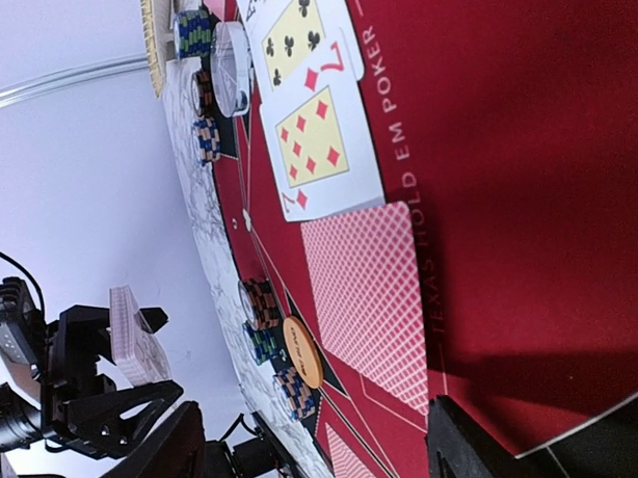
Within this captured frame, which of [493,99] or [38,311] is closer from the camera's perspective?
[493,99]

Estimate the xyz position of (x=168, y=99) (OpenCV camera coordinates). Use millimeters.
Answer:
(-267, -249, 568)

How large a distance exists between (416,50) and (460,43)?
0.57 inches

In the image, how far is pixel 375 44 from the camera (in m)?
0.091

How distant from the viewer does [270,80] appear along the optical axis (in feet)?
0.524

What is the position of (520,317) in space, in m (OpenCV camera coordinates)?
(0.047, 0.018, 0.073)

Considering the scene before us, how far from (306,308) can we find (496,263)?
0.440ft

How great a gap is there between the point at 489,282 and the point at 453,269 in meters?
0.012

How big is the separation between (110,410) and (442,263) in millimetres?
214

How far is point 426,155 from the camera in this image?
8.8cm

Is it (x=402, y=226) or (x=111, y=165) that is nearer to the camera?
(x=402, y=226)

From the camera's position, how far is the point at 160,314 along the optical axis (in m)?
0.258

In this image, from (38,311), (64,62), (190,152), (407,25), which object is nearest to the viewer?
(407,25)

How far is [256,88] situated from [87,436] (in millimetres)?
239

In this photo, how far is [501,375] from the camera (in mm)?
81

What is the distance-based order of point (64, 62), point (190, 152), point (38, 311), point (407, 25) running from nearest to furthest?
1. point (407, 25)
2. point (38, 311)
3. point (190, 152)
4. point (64, 62)

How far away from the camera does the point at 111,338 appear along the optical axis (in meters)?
0.188

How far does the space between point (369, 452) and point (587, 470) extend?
0.445 ft

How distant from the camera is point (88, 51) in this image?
1.845 ft

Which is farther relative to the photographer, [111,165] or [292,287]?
[111,165]

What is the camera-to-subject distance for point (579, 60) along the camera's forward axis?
0.046m

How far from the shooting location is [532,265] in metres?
0.067

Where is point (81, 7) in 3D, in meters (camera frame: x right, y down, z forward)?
(-0.480, -0.471, 0.511)
